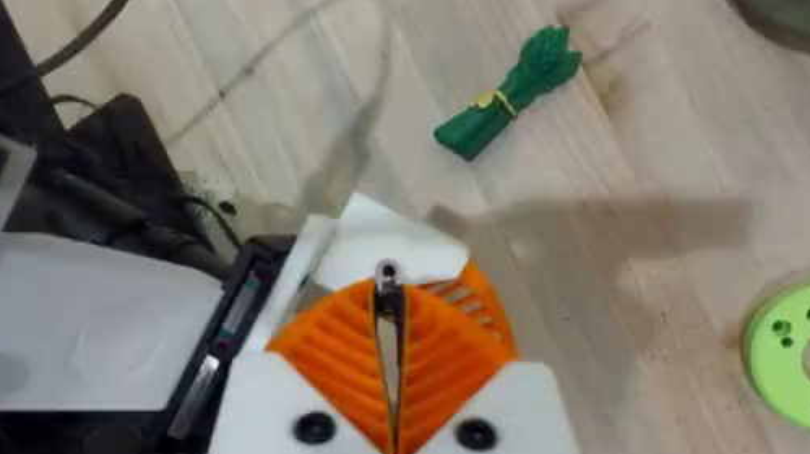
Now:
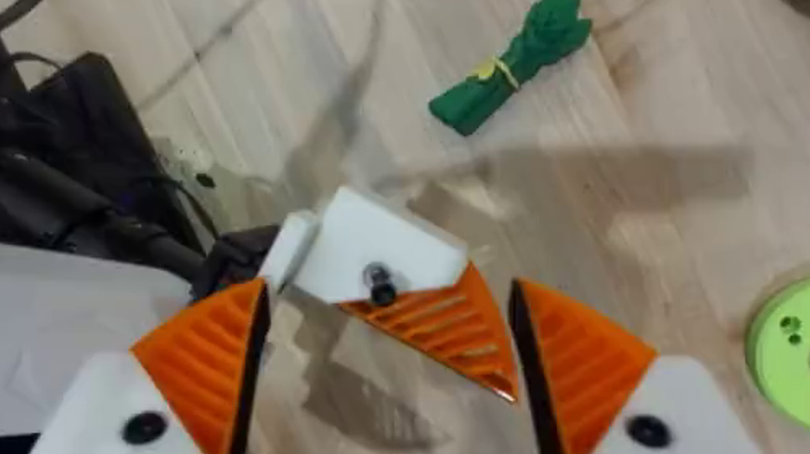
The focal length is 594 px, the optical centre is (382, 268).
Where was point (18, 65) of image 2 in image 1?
[58, 107]
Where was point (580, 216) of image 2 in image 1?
[578, 232]
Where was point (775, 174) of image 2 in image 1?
[758, 188]
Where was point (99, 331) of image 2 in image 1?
[146, 320]
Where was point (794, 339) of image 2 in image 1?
[786, 342]
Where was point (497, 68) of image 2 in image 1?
[496, 98]
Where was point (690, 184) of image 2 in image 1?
[680, 199]
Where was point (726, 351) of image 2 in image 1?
[723, 356]
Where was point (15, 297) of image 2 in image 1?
[79, 284]
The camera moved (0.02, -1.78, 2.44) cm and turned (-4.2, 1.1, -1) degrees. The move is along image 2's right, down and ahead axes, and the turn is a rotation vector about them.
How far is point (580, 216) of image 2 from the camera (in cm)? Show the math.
Match in image 1: (578, 232)
Lens distortion: small
Without the rotation = (578, 232) rotated by (4.2, -1.1, 1) degrees = (568, 192)
Parallax in y = 192 - 216 = -24 px
Pixels from centre = 192 - 268 = -76 px
Depth = (focal length * move down - pixels from centre * move ahead) / parallax = (594 * (-1.78) - (-76) * 2.44) / (-24) = (-1057.32 - (-185.44)) / (-24) = -871.88 / (-24) = 36.3 cm
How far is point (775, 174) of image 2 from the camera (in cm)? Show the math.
Match in image 1: (758, 188)
Lens distortion: small
Without the rotation = (758, 188) rotated by (4.2, -1.1, 1) degrees = (748, 151)
Parallax in x = 748 - 775 = -27 px
Pixels from centre = 748 - 382 = 366 px
Depth = (focal length * move right - pixels from centre * move ahead) / parallax = (594 * 0.02 - 366 * 2.44) / (-27) = (11.88 - 893.04) / (-27) = -881.16 / (-27) = 32.6 cm
